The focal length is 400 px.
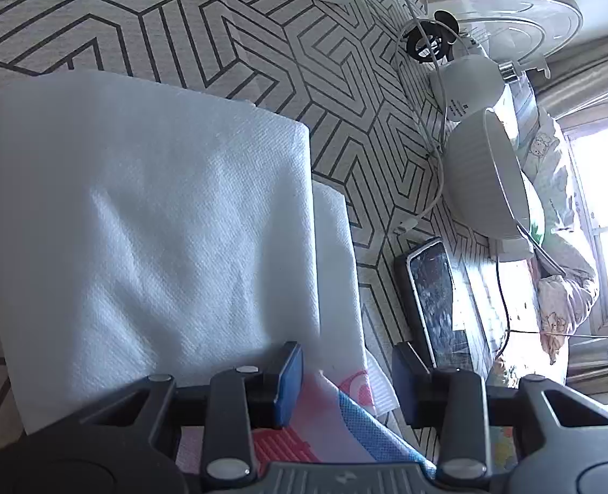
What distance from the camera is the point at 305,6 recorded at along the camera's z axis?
0.272m

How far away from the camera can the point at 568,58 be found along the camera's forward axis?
1.909 m

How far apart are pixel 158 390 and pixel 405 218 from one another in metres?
0.262

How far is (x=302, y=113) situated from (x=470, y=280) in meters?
0.262

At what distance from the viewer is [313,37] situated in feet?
0.891

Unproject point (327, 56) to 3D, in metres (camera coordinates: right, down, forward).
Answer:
(0.015, -0.144, 0.279)

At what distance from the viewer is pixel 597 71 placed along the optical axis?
1786mm

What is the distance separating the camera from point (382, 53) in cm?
35.6

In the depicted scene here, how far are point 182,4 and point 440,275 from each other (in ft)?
0.883

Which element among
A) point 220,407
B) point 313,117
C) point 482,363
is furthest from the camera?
point 482,363

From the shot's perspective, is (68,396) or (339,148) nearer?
(68,396)

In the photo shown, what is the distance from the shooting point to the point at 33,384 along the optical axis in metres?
0.082

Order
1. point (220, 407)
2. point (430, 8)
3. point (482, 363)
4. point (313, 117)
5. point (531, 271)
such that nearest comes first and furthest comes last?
point (220, 407)
point (313, 117)
point (482, 363)
point (430, 8)
point (531, 271)

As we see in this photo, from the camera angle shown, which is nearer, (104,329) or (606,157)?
(104,329)

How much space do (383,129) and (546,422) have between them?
0.944 ft

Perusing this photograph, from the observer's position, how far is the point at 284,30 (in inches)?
9.69

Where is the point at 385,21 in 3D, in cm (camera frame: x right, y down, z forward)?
(8.4, -25.0, 38.6)

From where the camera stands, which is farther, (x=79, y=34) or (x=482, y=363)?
(x=482, y=363)

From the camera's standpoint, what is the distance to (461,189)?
0.354 m

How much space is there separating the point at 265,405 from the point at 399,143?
11.51 inches

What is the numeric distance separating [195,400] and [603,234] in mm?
3015

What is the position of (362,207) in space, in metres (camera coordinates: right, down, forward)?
(0.040, -0.027, 0.270)

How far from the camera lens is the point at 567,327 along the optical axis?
149.7 cm
